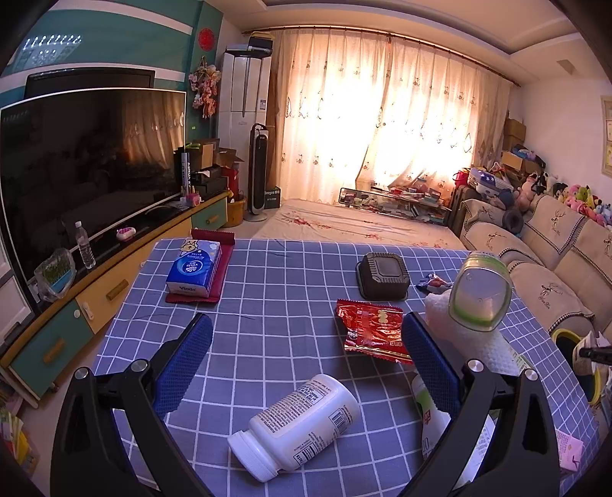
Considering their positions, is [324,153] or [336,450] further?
[324,153]

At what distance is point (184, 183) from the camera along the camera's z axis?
61.20 inches

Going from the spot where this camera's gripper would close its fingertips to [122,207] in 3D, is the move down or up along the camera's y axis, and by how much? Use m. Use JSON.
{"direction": "up", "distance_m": 0.311}

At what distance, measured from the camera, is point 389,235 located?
180.8 cm

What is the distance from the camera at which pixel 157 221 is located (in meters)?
1.226

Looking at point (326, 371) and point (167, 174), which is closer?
point (326, 371)

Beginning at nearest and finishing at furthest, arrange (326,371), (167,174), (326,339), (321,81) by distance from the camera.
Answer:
(326,371) → (326,339) → (167,174) → (321,81)

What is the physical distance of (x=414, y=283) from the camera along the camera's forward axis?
1.030ft

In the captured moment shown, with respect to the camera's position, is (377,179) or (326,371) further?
(377,179)

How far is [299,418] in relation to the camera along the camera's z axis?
4.38 inches

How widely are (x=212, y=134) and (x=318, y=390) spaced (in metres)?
2.473

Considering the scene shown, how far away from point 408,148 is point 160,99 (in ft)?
7.942

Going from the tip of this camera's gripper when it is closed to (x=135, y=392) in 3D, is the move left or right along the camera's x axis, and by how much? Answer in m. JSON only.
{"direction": "left", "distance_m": 0.050}

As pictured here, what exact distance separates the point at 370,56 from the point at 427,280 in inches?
107.08

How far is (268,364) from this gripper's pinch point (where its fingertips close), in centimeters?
9.3

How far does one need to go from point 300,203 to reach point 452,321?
7.446 feet

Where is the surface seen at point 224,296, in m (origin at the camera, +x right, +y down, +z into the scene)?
(-0.093, 0.052, 0.263)

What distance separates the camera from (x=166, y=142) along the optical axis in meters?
1.365

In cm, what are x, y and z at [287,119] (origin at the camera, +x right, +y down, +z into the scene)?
(-18.2, -149.9, 235.2)

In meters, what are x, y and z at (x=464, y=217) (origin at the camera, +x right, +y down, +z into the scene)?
(1.545, -0.333, 1.877)

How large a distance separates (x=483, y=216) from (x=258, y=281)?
6.984ft

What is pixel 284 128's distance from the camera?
240.3 cm

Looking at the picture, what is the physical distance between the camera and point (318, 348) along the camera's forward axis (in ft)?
0.694

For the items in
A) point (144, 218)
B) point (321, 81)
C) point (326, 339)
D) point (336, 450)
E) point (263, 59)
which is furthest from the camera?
point (321, 81)

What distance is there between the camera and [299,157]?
8.296 ft

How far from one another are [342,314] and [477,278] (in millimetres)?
138

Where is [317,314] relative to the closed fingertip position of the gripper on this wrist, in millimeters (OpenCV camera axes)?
(15, 34, 123)
